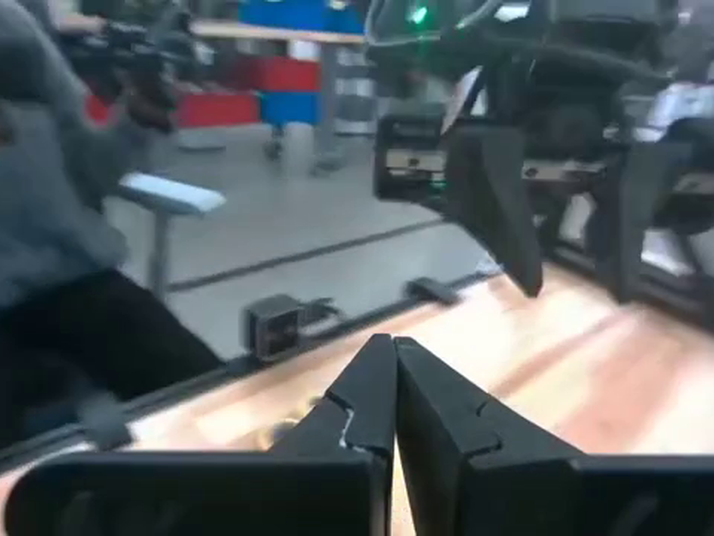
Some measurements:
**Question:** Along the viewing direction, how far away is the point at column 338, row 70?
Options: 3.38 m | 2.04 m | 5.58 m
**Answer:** 3.38 m

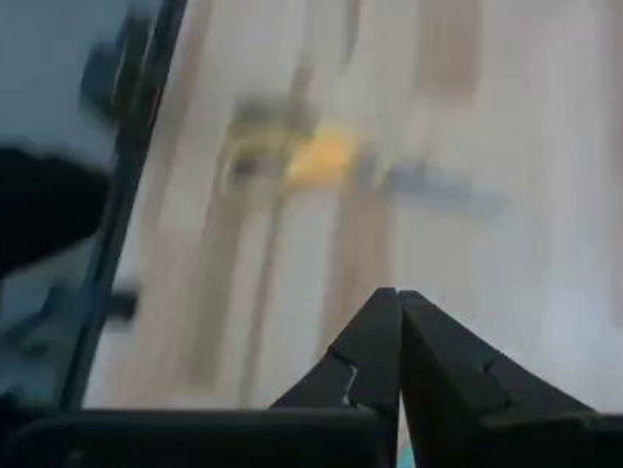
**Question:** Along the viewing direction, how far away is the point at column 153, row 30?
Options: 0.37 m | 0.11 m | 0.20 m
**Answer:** 0.37 m

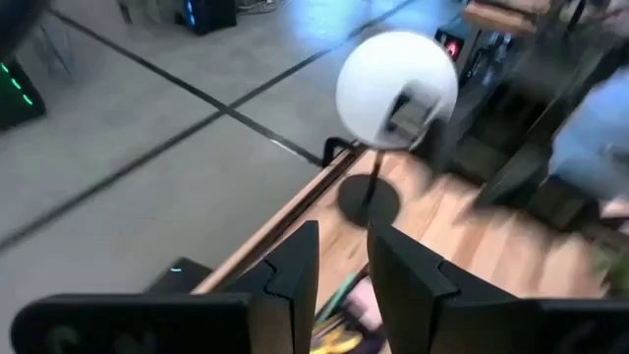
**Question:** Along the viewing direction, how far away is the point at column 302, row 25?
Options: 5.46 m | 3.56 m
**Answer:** 3.56 m

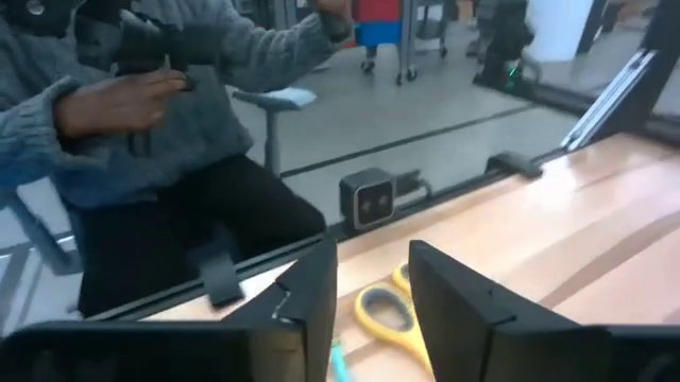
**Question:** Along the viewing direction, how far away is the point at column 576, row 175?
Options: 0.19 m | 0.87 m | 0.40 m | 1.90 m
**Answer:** 0.40 m

